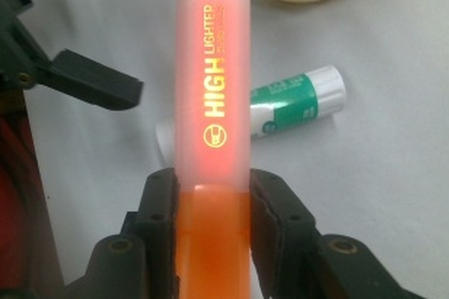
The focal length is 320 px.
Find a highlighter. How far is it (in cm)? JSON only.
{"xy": [212, 76], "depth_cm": 8.1}
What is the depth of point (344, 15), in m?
0.185
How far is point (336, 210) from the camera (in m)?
0.166
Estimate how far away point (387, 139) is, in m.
0.168
